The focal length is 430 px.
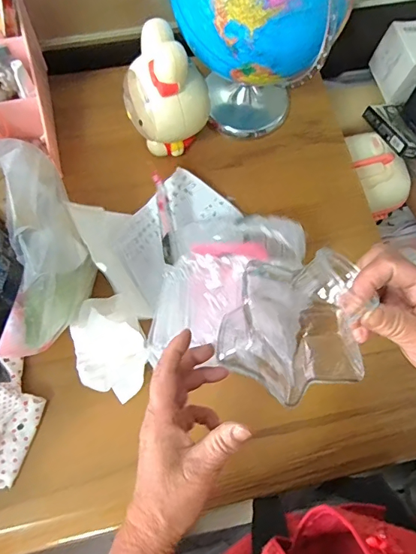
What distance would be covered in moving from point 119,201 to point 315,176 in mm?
296

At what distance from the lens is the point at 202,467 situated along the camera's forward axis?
0.312m

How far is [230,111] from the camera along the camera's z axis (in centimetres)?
68.4

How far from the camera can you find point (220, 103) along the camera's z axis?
0.677 m

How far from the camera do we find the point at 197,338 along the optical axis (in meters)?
0.489

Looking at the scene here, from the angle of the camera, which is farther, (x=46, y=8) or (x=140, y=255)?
(x=46, y=8)

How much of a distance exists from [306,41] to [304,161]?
0.595 feet

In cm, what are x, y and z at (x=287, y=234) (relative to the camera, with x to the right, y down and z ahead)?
(9.8, -5.2, 53.0)

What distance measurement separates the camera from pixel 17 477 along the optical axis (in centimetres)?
52.4

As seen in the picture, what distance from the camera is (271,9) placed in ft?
1.479

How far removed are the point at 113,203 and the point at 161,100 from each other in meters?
0.169

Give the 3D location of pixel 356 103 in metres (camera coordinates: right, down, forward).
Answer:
(0.299, -0.348, 0.864)

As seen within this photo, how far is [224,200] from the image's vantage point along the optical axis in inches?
25.27

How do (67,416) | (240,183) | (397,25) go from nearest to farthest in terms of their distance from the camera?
(67,416), (240,183), (397,25)

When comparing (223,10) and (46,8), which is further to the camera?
(46,8)

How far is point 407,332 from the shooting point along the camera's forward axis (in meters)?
0.303

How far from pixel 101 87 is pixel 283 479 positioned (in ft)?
2.153

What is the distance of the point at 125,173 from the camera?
67.0cm

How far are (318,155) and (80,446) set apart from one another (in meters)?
0.526

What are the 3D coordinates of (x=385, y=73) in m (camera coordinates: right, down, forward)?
(0.350, -0.402, 0.846)

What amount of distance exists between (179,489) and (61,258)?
0.295 m

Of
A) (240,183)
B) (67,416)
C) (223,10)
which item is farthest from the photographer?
(240,183)

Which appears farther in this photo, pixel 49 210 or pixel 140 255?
pixel 140 255
